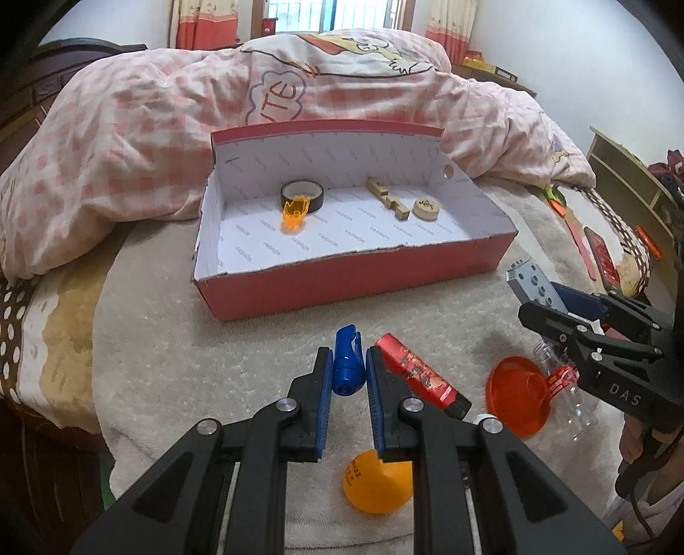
How far from the camera would you say the point at (406, 89) is?
0.265 metres
For this image, determine the depth of the point at (344, 496).
0.119 metres
Give me the depth of the point at (454, 217).
0.298 metres
